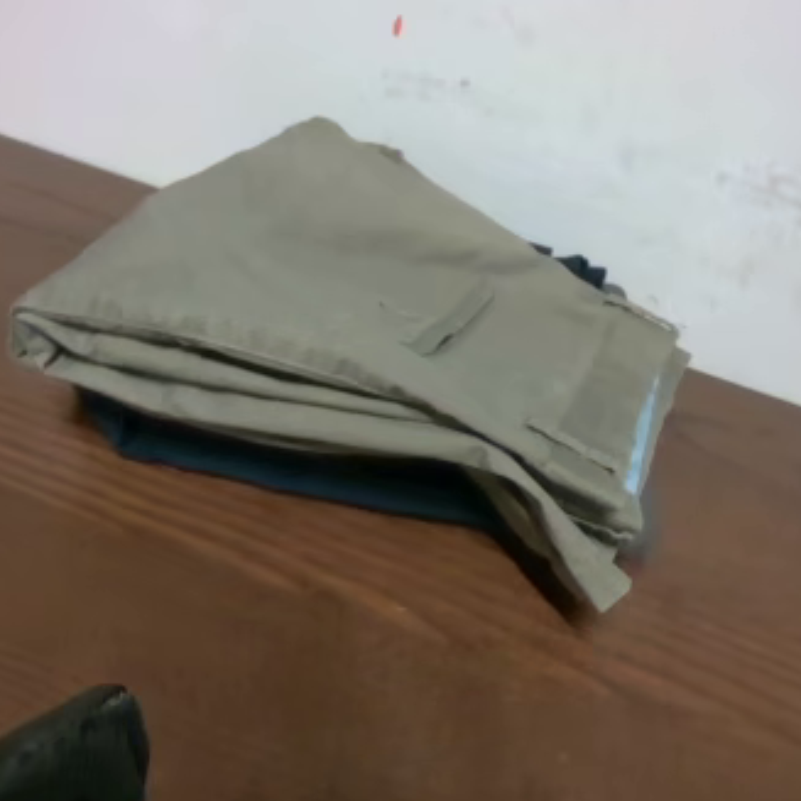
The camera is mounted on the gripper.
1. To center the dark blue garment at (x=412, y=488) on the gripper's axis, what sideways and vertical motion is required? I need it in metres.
It's 0.051 metres left and 0.114 metres down in the gripper's frame.
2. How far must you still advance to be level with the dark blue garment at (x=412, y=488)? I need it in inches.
Still 10.2 inches.
